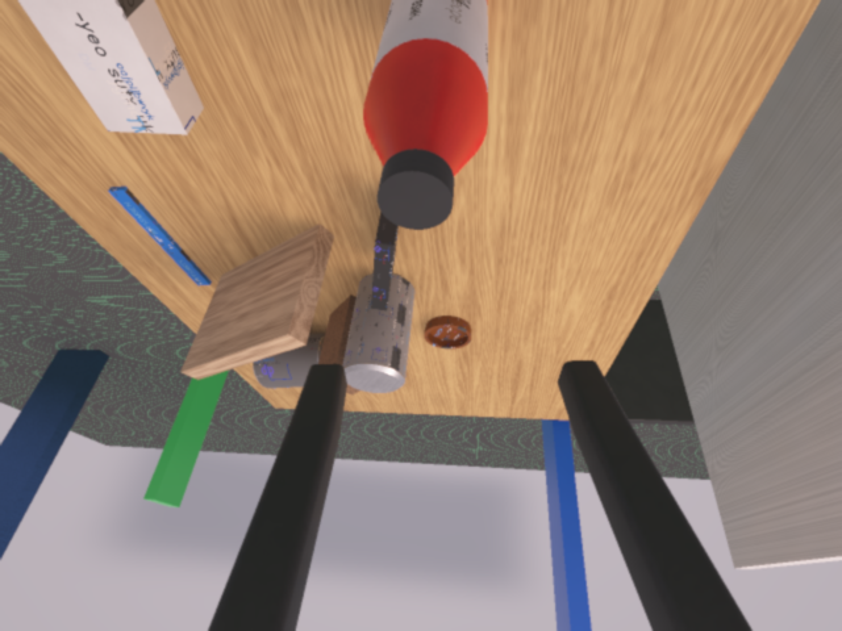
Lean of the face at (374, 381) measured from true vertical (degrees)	90
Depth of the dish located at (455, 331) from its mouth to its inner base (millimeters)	12
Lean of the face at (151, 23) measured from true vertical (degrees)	0
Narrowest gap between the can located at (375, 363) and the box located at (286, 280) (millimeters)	63
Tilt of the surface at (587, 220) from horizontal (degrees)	0
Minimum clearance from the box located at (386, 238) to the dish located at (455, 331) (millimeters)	119
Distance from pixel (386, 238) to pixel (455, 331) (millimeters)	254
